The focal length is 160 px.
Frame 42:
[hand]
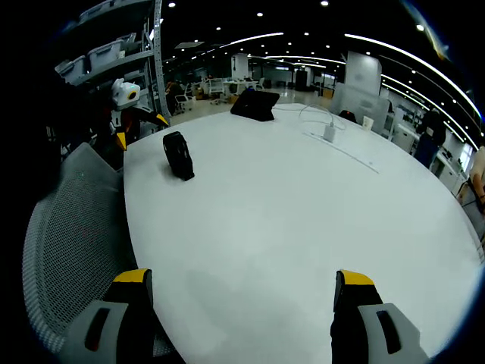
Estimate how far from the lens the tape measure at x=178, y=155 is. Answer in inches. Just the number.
12.1
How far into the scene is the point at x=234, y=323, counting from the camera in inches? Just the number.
5.1
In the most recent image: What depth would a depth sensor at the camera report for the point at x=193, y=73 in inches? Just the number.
171.1
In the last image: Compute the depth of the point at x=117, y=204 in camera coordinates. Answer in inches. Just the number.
11.0
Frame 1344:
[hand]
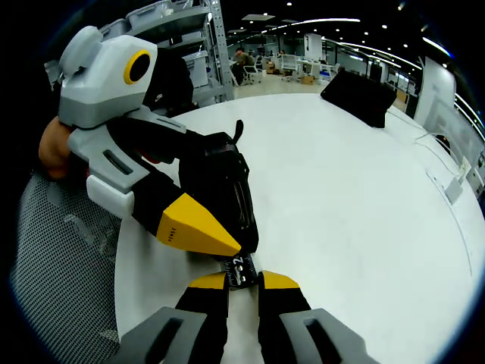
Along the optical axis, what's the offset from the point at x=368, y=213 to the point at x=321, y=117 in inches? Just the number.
5.5
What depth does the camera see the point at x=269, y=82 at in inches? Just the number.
125.8
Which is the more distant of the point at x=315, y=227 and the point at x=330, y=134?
point at x=330, y=134
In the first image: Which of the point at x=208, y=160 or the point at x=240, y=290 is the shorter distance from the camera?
point at x=240, y=290
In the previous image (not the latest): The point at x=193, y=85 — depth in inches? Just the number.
163.2
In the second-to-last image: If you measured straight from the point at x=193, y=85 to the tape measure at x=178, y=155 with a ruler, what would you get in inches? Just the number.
209.4
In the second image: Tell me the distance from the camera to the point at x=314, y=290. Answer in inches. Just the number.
4.2
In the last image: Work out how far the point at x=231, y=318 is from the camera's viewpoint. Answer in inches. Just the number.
3.9
